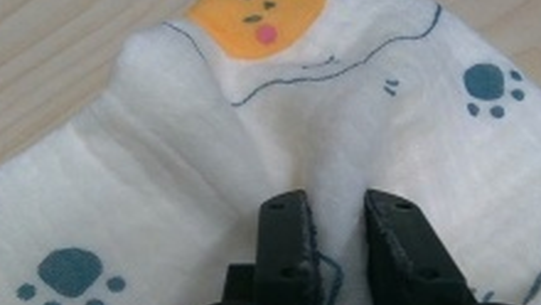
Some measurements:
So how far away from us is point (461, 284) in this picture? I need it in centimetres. 7 cm
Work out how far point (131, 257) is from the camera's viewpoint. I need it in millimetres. 96 mm
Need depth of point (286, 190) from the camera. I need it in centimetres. 10 cm
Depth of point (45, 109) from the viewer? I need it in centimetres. 14 cm
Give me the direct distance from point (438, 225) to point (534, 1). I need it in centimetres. 9 cm
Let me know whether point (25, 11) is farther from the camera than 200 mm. No
